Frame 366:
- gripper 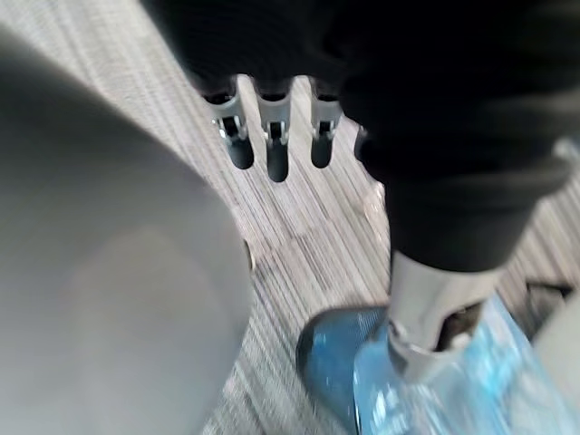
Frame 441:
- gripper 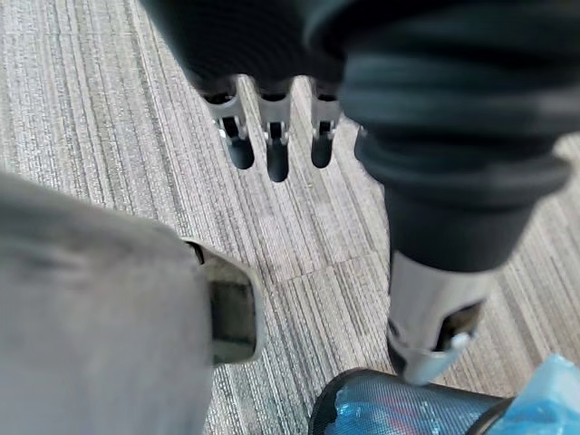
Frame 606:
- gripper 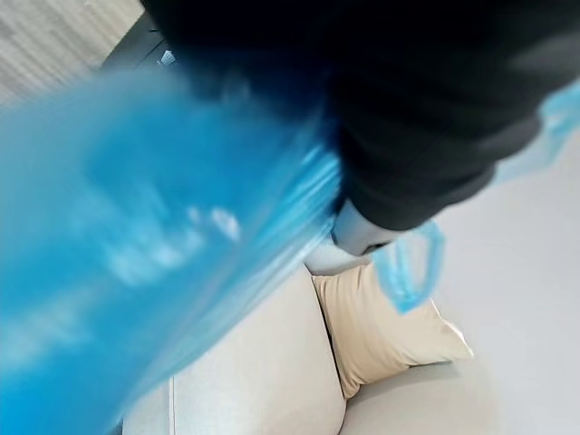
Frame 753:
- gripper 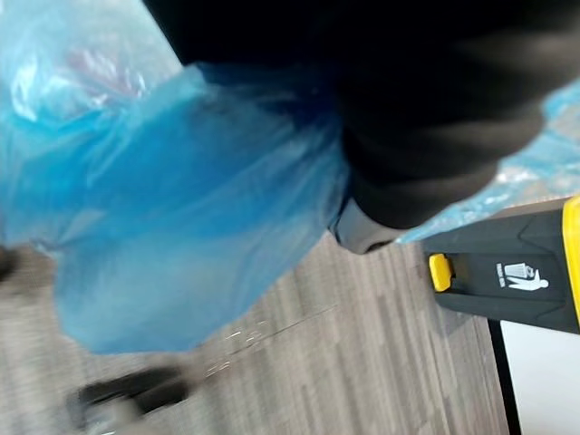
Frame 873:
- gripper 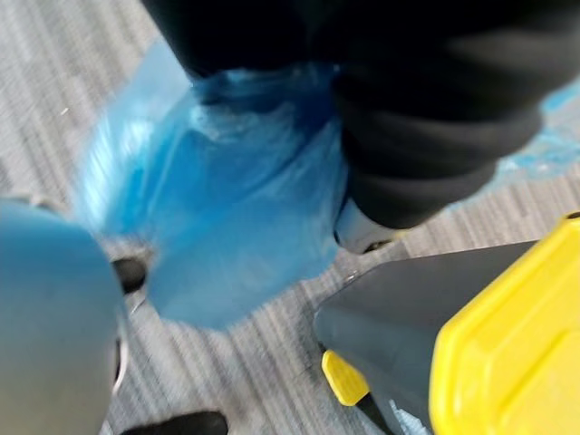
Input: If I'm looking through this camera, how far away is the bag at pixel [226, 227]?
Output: 10.1 centimetres
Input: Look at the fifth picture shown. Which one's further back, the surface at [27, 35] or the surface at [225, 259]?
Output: The surface at [27, 35]
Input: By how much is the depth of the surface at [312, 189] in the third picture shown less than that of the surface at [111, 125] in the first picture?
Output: 2.1 centimetres
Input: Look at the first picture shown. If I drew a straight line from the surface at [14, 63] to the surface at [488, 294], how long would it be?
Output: 14.6 centimetres
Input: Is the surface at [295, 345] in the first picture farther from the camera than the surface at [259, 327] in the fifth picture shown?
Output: No
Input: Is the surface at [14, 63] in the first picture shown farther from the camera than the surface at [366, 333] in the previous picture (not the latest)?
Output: No
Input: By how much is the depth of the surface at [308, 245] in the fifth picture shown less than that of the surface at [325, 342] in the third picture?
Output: 66.0 centimetres
